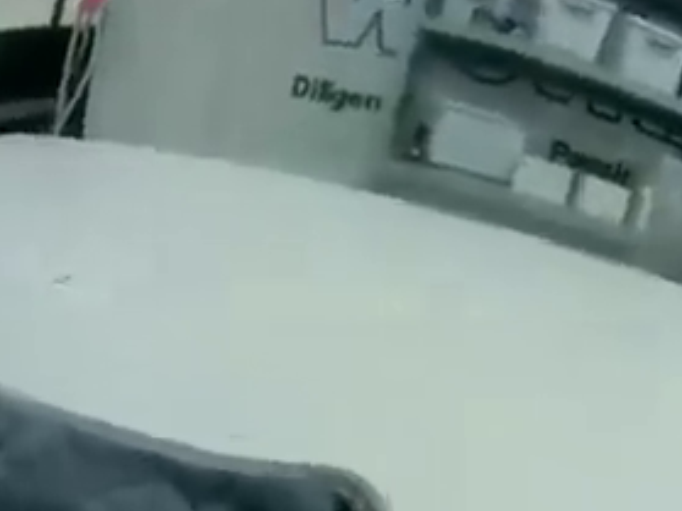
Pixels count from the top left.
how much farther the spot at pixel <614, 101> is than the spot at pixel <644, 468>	197 cm.
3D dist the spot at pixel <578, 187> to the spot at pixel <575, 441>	198 cm.
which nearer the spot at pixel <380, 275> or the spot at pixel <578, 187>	The spot at pixel <380, 275>.
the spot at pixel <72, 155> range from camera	76 cm.
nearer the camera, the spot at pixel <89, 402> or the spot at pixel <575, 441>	The spot at pixel <89, 402>.
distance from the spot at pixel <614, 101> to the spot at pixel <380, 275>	229 cm.
